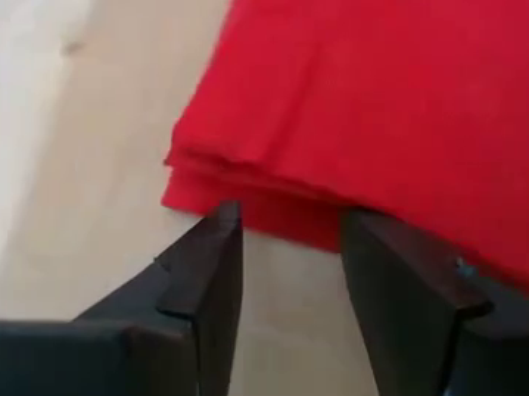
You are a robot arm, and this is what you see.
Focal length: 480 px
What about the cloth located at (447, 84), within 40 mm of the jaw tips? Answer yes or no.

no

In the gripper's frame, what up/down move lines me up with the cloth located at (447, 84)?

up by 30 mm

